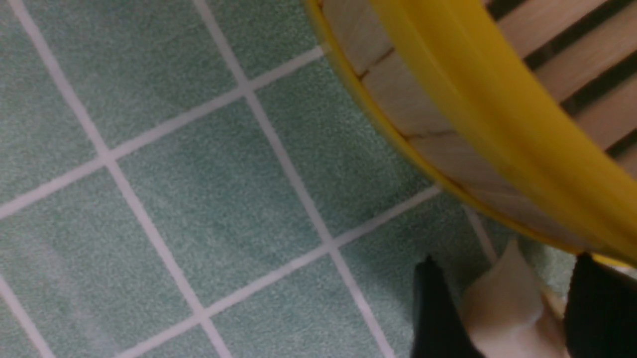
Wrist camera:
From the lens, point (116, 187) is about 0.12m away.
Seen from the camera, point (360, 198) lies at a depth of 0.13m.
The depth of point (442, 130) is 0.09m.
Relative to the camera, point (384, 62) sits at a depth of 0.09m.
Measured in 3D, the distance from point (14, 221) to point (442, 130) is 0.11m.
The camera is separated from point (14, 221) by 0.12m.
The photo places point (321, 330) at a depth of 0.13m.
The camera is separated from point (200, 191) by 0.12m.
